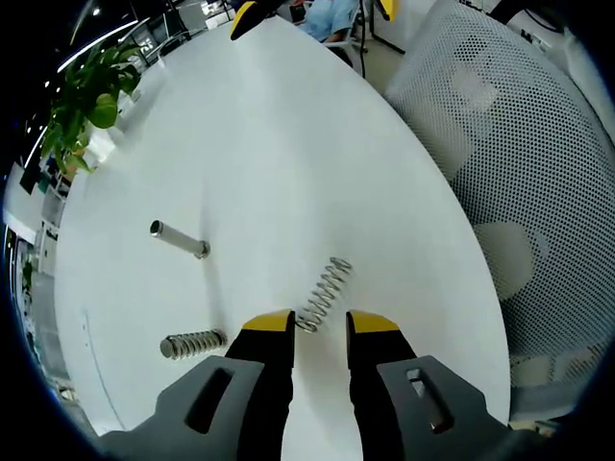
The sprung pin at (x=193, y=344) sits 0.094 metres from the camera.
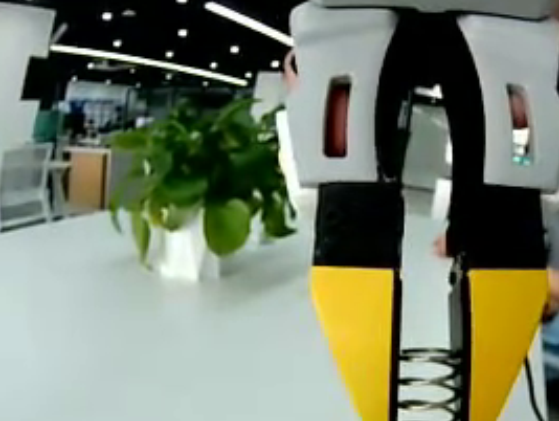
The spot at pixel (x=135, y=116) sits 6.584 metres from the camera.
